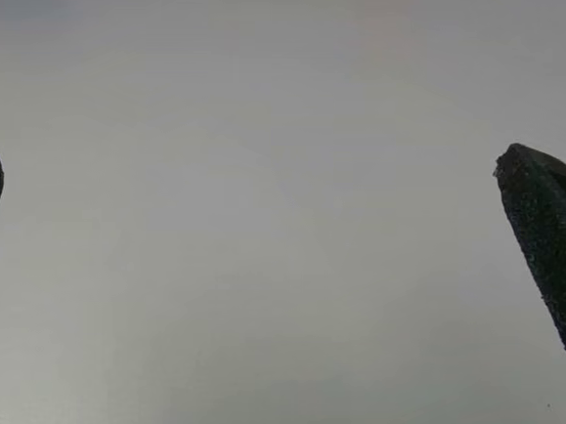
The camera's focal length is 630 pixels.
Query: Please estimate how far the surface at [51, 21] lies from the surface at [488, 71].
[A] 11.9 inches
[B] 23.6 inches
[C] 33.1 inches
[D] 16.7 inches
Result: [A]
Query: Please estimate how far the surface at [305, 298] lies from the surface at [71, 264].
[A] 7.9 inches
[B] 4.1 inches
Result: [B]
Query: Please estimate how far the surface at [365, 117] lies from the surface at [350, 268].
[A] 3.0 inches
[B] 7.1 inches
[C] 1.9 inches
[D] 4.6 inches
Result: [D]
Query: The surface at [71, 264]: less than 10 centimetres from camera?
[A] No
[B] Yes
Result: [A]
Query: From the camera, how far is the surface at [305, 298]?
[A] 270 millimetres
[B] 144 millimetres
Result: [A]
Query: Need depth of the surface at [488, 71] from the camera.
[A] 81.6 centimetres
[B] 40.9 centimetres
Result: [B]
